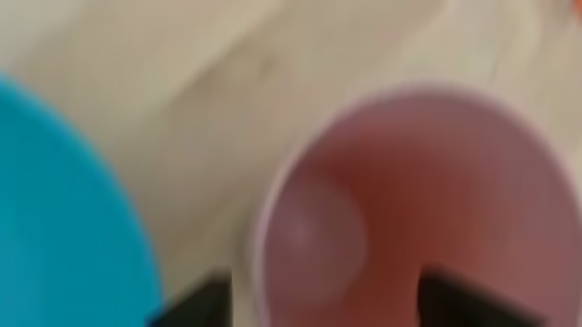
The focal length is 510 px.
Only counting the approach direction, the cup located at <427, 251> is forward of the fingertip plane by 6.4 centimeters.
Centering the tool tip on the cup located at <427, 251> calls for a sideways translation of 4.3 centimeters right.
